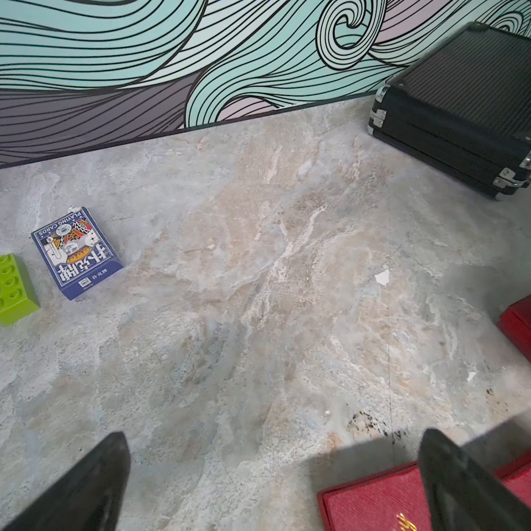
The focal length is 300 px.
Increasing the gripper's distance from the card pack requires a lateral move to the right.
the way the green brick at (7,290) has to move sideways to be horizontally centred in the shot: right.
